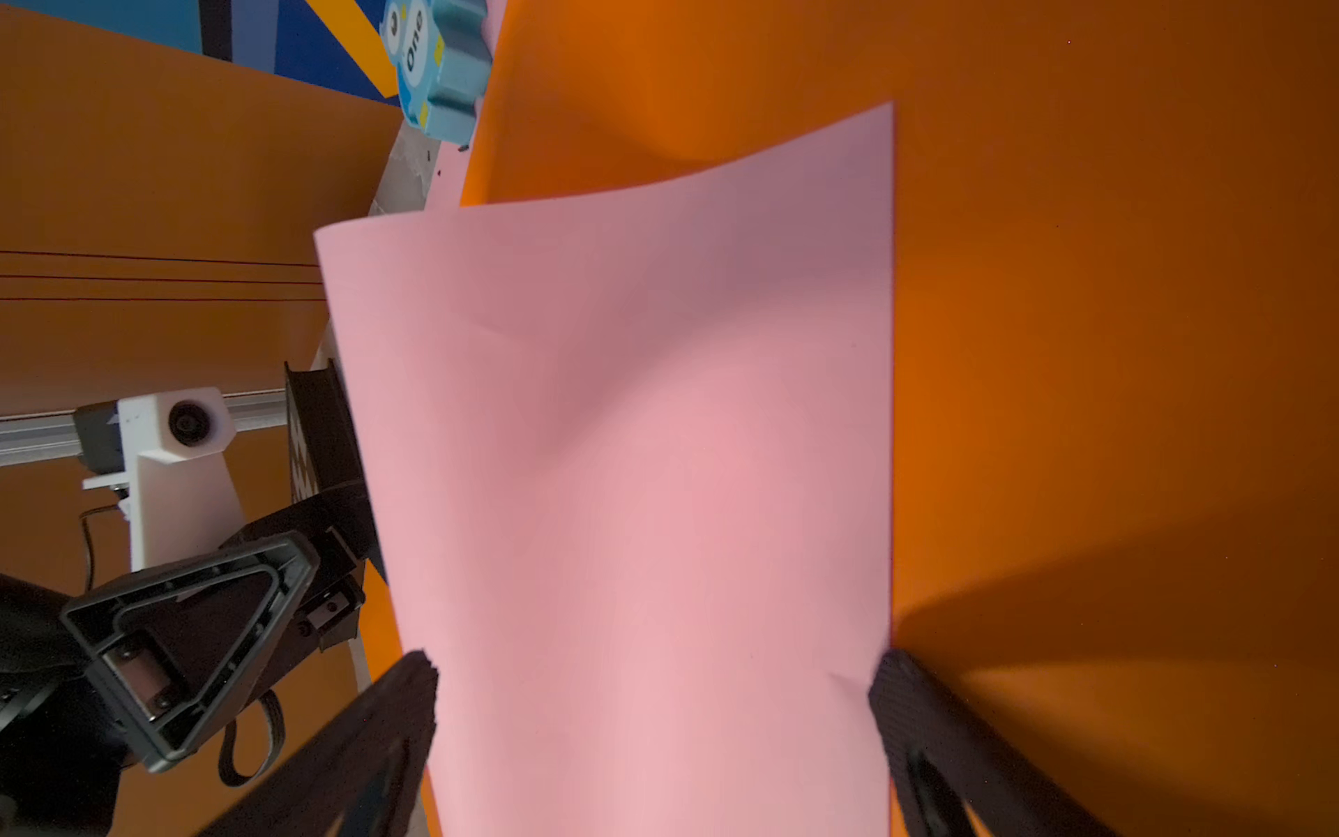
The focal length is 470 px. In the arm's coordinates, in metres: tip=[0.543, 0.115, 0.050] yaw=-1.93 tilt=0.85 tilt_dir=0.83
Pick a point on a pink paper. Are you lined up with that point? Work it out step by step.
Pink paper: at (607, 667)
Going straight down, the gripper lands at: (747, 614)
Gap right in the picture ≈ -0.039 m
Gap up in the picture ≈ -0.029 m
Picture right, in the arm's axes = (cos(yaw), sin(yaw)) = (cos(-1.93), sin(-1.93)) = (-0.352, -0.936)
Picture up, in the arm's axes = (-sin(yaw), cos(yaw)) = (0.936, -0.352)
Move = gap right × picture right + gap up × picture up = -0.039 × (-0.352, -0.936) + (-0.029) × (0.936, -0.352) = (-0.013, 0.047) m
Target = tip + move = (0.543, 0.115) + (-0.013, 0.047) = (0.530, 0.162) m
Distance to move = √((-0.013)² + 0.047²) = 0.049 m
Lined up (within 0.02 m)? 0.049 ≥ 0.02, so no
